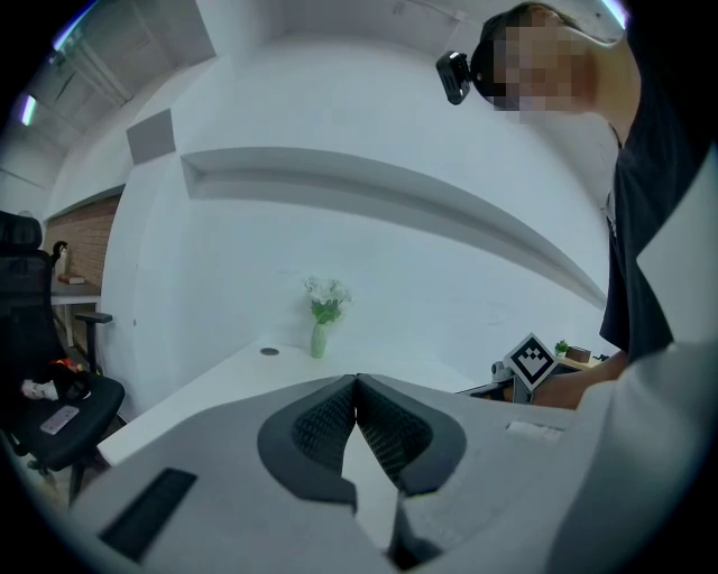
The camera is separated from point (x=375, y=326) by 68.9 centimeters.
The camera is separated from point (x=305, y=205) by 65.9 centimeters.
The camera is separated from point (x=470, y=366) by 75.8 centimeters.
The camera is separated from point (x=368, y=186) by 69.4 centimeters.
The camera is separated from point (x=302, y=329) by 65.2 centimeters.
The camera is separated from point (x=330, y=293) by 50.9 centimeters.
